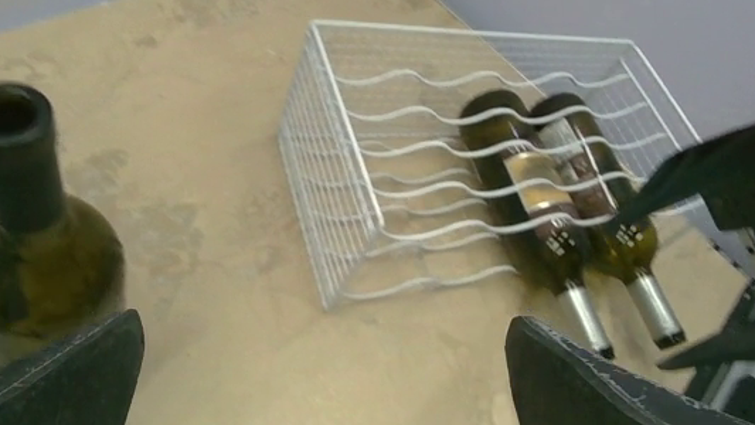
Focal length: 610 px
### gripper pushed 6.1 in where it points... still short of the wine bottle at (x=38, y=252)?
no

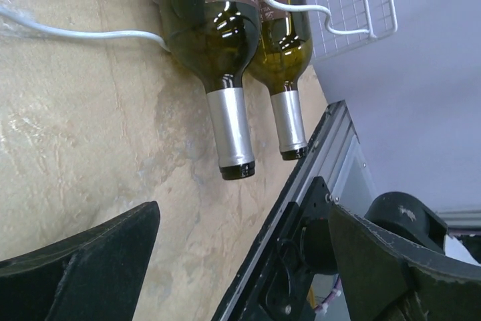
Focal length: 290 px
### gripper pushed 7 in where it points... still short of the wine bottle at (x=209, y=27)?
no

